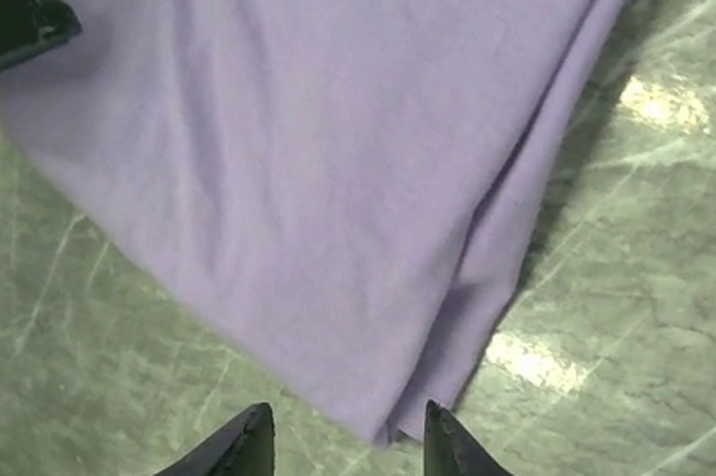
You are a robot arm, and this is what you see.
Q: does the purple cloth seen at (x=306, y=110) fall within 0.3 meters of gripper tips
Reply YES or NO.
A: YES
